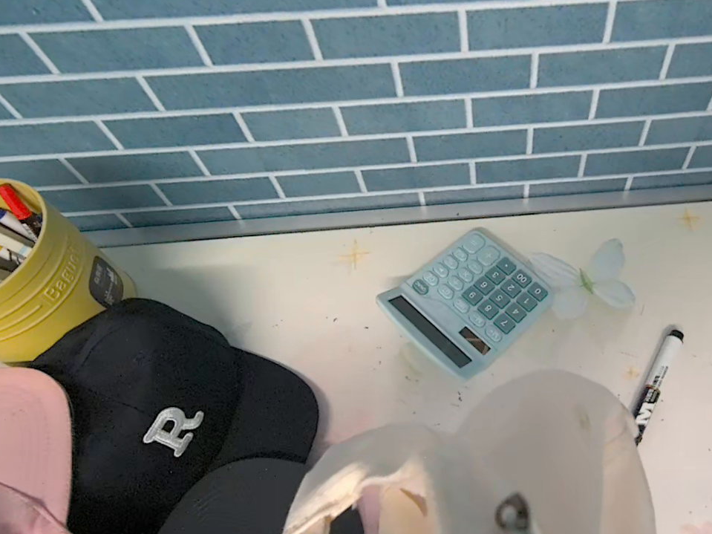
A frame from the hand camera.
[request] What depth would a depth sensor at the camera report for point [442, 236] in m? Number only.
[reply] 0.571
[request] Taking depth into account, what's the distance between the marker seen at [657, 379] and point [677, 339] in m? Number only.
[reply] 0.045
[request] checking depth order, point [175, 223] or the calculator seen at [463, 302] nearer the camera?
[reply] calculator seen at [463, 302]
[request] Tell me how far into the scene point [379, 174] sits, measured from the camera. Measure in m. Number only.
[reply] 0.590
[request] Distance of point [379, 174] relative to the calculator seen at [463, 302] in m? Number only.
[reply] 0.178
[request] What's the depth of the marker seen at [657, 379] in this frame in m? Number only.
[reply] 0.418
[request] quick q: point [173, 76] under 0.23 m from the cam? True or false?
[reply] False
